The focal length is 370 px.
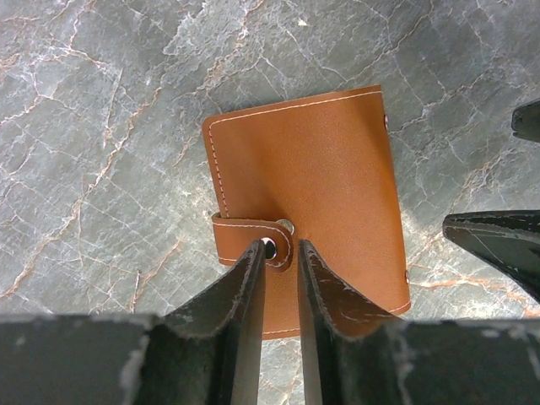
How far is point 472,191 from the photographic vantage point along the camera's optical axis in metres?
0.169

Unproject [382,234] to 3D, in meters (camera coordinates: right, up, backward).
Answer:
(0.050, -0.014, -0.160)

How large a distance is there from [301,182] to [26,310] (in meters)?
0.157

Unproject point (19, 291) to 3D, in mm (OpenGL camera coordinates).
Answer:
(-127, -45, -189)

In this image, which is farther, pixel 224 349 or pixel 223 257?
pixel 223 257

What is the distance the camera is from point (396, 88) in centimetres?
16.1

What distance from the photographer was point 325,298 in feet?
0.286

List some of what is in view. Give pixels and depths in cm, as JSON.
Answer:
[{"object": "snap stud", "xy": [285, 224], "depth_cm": 15.6}, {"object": "brown leather card holder", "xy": [318, 169], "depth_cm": 15.3}]

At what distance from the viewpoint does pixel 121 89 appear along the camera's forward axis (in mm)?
166

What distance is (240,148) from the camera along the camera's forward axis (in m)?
0.152

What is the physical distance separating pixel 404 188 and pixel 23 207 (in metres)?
0.183

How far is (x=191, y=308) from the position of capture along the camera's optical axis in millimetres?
82

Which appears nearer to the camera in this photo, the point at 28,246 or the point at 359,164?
the point at 359,164

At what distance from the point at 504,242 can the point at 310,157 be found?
0.077m

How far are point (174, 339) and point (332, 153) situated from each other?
0.402 feet

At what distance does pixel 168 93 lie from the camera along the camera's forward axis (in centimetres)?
16.6

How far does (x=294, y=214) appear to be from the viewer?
0.515ft

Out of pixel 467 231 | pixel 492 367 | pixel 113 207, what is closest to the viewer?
pixel 492 367
